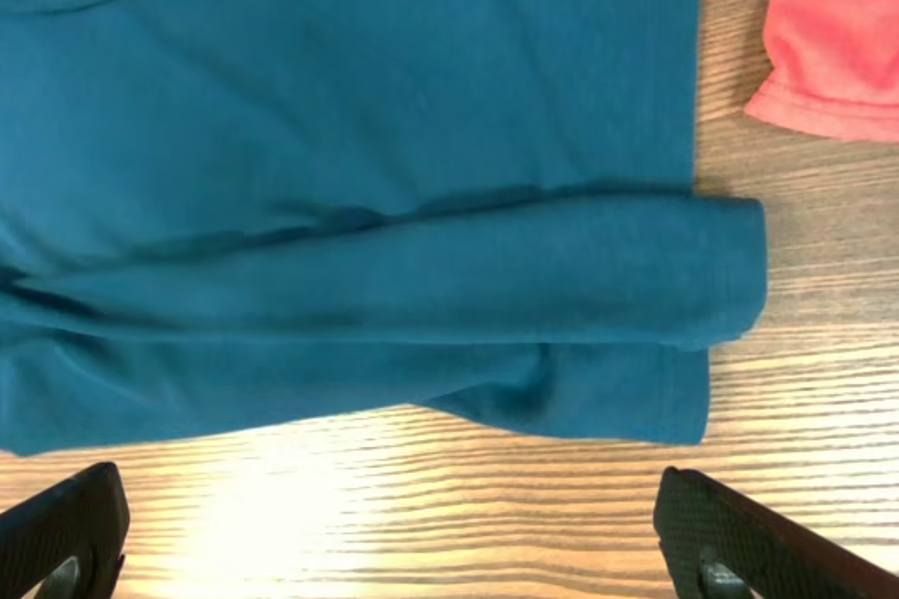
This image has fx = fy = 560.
In the pointing direction, the distance still to close between the jaws and the blue fabric seen at (255, 205) is 9.5 inches.
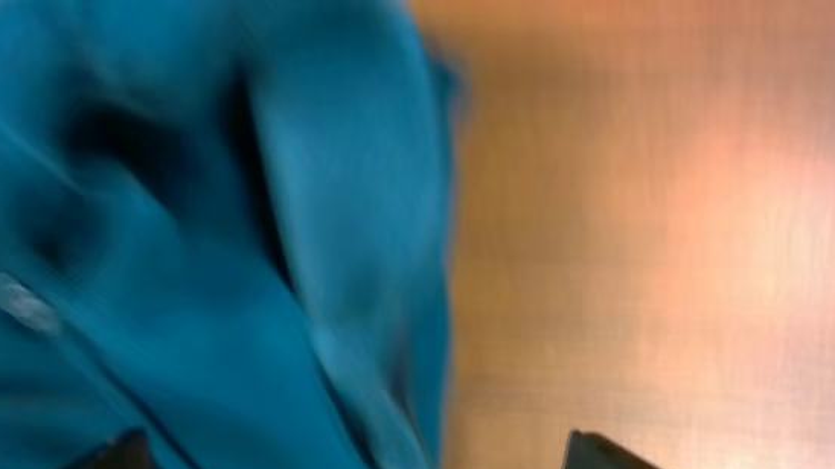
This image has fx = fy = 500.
In the pointing direction, the distance still to close between the jaws and the blue fabric seen at (247, 297) is 3.8 inches.
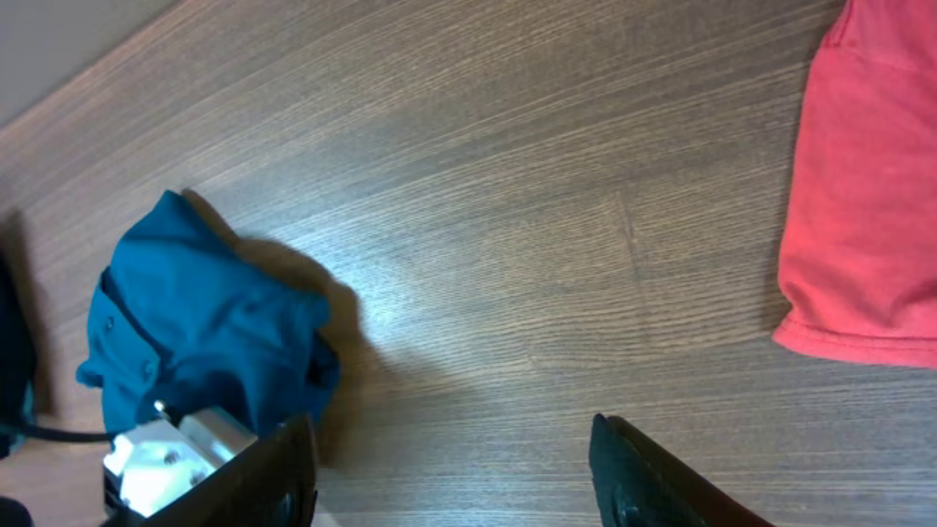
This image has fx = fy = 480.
In the pointing direction, the distance still to close between the jaws and the red cloth seen at (857, 277) is 5.7 inches.
